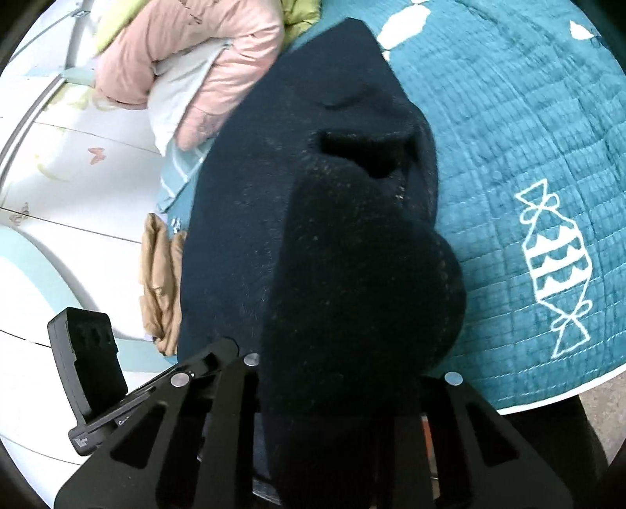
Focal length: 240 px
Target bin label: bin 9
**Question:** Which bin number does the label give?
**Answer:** Bin 9

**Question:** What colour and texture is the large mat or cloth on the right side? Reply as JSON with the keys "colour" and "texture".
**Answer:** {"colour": "blue", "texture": "quilted"}

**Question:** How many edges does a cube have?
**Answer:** 12 edges

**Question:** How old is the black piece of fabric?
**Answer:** I can't tell its age from the photo.

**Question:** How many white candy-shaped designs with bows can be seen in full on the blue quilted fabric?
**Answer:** There is one.

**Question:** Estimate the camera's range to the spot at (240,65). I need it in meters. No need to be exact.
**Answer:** That's 0.36 meters.

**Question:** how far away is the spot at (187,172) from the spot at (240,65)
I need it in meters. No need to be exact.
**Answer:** 0.36 meters

